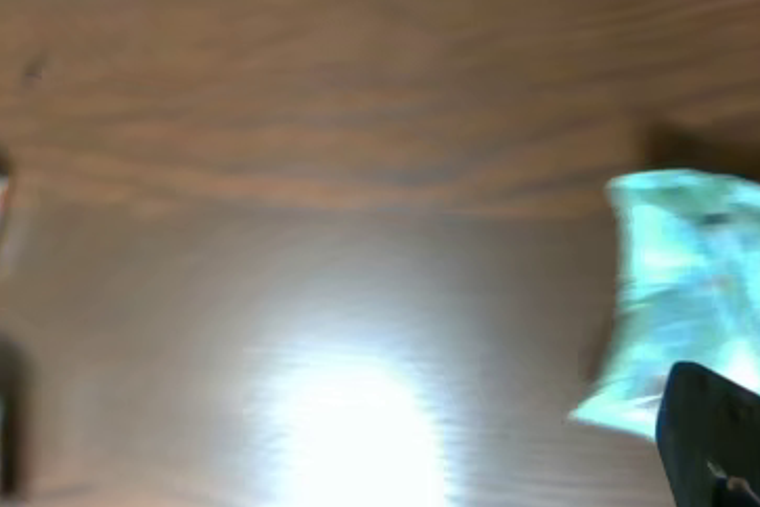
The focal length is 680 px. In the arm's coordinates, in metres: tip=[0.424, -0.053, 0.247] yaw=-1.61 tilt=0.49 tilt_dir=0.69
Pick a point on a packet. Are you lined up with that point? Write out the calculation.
Packet: pixel (717, 231)
Where the gripper would land: (477, 216)
Gap right in the image ≈ 0.101 m
Gap up in the image ≈ 0.001 m
Image right, in the arm's axes = (cos(yaw), sin(yaw)) = (cos(-1.61), sin(-1.61)) = (-0.039, -0.999)
Image up, in the arm's axes = (-sin(yaw), cos(yaw)) = (0.999, -0.039)
Move = gap right × image right + gap up × image up = 0.101 × (-0.039, -0.999) + 0.001 × (0.999, -0.039) = (-0.003, -0.101) m
New position = tip + move = (0.424, -0.053) + (-0.003, -0.101) = (0.421, -0.154) m
Length of the move = √((-0.003)² + (-0.101)²) = 0.101 m
Lined up (within 0.02 m)? 0.101 ≥ 0.02, so no
